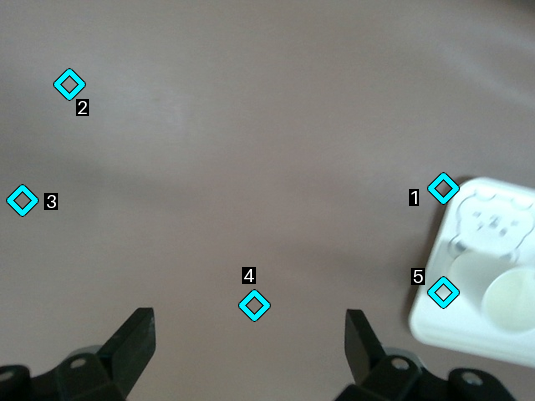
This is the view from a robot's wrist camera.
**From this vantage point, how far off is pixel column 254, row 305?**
Pixel column 254, row 305 sits 16.4 inches from the camera.

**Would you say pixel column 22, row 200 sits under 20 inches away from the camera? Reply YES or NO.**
YES

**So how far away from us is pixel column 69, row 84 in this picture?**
The distance between the lens and pixel column 69, row 84 is 14.5 inches.

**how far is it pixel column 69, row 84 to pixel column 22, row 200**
The straight-line distance between pixel column 69, row 84 and pixel column 22, row 200 is 6.0 inches.

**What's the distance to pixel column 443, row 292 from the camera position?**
The depth of pixel column 443, row 292 is 16.3 inches.

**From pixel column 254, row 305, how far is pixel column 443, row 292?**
Pixel column 443, row 292 lies at a distance from pixel column 254, row 305 of about 9.6 inches.

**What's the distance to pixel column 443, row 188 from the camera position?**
The distance from the camera to pixel column 443, row 188 is 15.6 inches.

